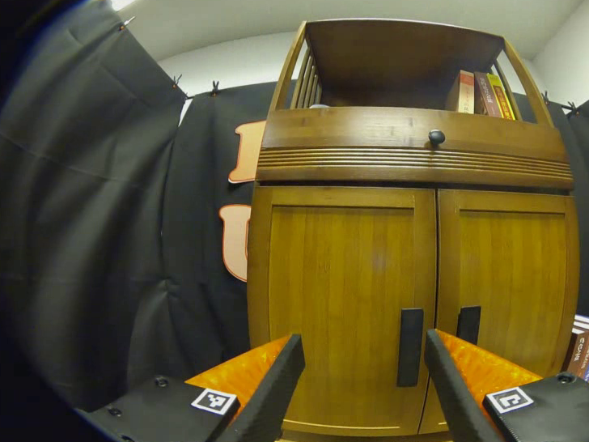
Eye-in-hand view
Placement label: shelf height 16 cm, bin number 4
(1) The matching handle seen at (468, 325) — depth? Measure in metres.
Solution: 0.286 meters
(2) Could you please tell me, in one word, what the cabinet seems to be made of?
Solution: Wood
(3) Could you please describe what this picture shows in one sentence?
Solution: A two-jawed gripper with orange pads is in front of a wooden cabinet that has a few books on top, with black sheeting hanging behind it.
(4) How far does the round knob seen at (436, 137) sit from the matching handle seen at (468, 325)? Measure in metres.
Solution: 0.341 meters
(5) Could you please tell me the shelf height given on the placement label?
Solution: 16 cm
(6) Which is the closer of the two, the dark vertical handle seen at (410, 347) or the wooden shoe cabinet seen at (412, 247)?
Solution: the dark vertical handle
